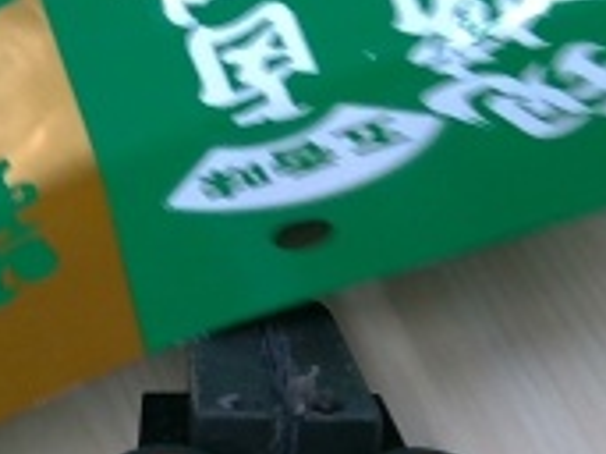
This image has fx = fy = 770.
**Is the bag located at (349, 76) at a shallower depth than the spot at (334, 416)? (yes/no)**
No

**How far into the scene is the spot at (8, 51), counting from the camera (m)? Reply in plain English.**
The spot at (8, 51) sits 0.129 m from the camera.

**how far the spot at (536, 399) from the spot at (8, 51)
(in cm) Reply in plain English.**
The vector from the spot at (536, 399) to the spot at (8, 51) has a length of 10.3 cm.

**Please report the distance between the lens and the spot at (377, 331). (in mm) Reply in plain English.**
From where the picture was taken, the spot at (377, 331) is about 125 mm away.

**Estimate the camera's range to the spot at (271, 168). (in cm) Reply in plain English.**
The spot at (271, 168) sits 11.8 cm from the camera.

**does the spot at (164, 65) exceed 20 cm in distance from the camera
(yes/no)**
No

